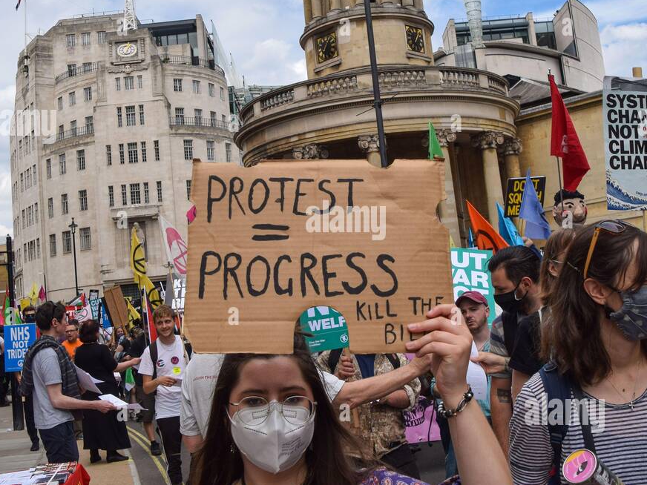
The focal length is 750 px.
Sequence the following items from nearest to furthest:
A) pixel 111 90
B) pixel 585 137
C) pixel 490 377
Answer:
1. pixel 490 377
2. pixel 585 137
3. pixel 111 90

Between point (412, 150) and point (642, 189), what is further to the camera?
point (412, 150)

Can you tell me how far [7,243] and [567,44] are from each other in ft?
202

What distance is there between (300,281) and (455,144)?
35298mm

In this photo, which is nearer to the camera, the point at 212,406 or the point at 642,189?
the point at 212,406

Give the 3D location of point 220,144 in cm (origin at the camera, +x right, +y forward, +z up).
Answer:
(-1019, 7514, 969)

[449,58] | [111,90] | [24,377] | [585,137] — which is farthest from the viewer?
[111,90]

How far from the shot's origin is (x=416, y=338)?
2.31 meters

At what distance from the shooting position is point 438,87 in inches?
1264

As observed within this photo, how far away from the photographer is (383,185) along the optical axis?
238cm

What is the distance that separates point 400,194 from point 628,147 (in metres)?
6.14

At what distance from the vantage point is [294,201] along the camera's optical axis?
7.97ft

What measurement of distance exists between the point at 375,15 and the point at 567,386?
3499 centimetres

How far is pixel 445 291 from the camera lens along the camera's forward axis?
91.2 inches

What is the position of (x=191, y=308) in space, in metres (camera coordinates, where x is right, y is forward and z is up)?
(-0.41, 2.35, -0.21)

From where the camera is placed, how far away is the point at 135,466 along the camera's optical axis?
10.6 m

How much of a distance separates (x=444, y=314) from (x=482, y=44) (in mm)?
61029

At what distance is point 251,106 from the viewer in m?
35.3

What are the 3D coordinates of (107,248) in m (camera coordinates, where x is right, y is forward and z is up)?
(-19.80, 69.68, -0.59)

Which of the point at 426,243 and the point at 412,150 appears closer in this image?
the point at 426,243

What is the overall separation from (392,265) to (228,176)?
1.99ft

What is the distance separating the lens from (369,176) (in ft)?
7.84

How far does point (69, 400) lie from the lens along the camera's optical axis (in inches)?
269
